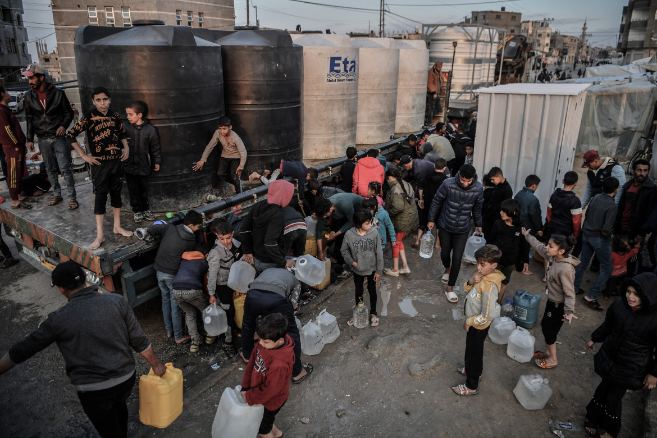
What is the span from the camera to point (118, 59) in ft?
17.2

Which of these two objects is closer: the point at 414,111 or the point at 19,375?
the point at 19,375

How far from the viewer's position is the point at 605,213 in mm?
5316

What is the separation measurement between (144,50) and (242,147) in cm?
169

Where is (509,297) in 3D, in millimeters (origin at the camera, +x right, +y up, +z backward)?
(2382, -1038, -5664)

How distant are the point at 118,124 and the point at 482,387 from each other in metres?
4.81

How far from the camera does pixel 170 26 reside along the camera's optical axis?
5621 millimetres

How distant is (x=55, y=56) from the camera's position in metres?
65.2

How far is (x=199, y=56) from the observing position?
564cm

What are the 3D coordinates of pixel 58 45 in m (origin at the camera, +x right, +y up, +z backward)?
(-22.81, 14.65, -36.41)

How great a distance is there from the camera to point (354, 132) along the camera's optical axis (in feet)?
32.5

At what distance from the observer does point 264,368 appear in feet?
10.4

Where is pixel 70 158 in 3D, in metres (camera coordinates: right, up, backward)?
(-3.60, 0.84, -6.01)

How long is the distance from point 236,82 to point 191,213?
2.91 m

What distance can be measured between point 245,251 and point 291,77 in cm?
356

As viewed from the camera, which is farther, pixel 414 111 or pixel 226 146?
pixel 414 111

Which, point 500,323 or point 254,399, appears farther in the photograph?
point 500,323

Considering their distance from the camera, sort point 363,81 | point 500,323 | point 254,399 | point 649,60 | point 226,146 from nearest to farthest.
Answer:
point 254,399, point 500,323, point 226,146, point 363,81, point 649,60

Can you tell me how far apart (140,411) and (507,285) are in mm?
4649

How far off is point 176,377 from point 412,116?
10793 mm

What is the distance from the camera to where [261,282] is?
3955 mm

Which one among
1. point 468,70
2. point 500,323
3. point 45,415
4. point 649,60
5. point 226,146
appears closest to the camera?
point 45,415

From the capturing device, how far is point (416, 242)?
7.35 meters
